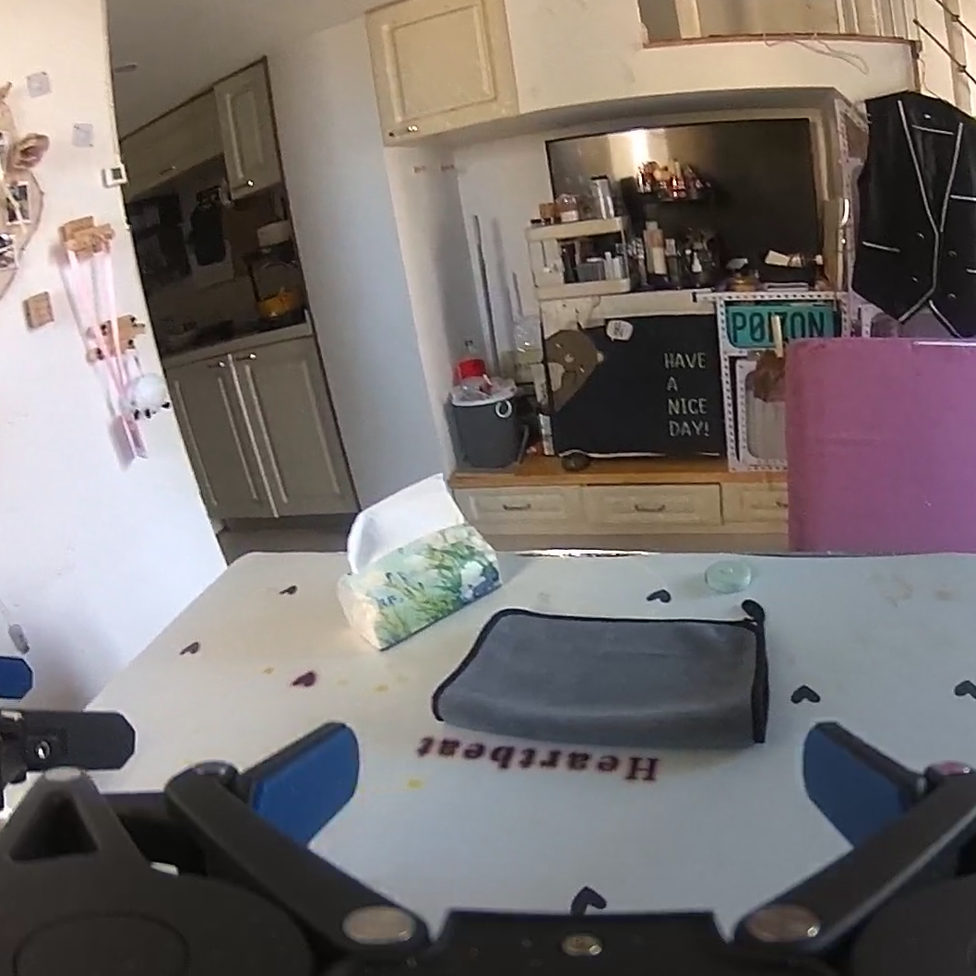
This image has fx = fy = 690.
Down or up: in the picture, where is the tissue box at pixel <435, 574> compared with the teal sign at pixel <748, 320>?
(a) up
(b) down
(b) down
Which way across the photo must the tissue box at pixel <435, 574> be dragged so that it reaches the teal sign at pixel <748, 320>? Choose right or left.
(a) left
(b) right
(b) right
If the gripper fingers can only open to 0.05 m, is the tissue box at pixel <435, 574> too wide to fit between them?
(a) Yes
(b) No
(a) Yes
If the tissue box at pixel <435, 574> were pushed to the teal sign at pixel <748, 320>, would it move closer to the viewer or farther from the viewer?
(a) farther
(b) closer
(a) farther
